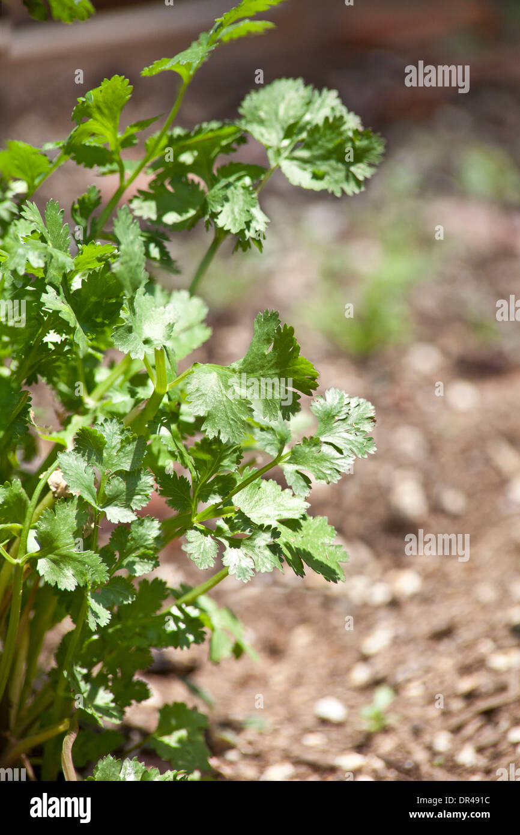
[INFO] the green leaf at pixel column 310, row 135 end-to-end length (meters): 0.054
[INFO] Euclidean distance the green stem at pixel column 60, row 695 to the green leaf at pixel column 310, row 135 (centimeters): 21.8
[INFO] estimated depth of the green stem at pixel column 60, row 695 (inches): 14.7
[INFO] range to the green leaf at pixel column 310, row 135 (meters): 0.397
